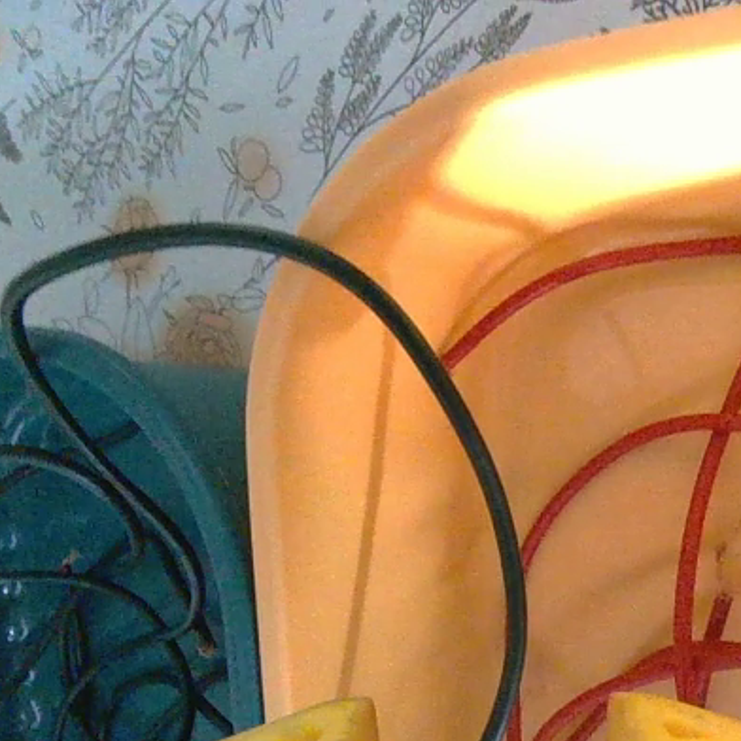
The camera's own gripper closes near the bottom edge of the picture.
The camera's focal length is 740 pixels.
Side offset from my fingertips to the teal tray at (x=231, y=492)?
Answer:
1.6 in left
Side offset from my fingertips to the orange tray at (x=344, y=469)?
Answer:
0.9 in left
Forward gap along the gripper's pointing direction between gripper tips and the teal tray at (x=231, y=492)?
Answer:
1.4 in
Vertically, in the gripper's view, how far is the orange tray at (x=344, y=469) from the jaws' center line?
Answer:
0.7 in up
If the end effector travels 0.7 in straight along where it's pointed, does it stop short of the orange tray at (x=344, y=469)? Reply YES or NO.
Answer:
YES
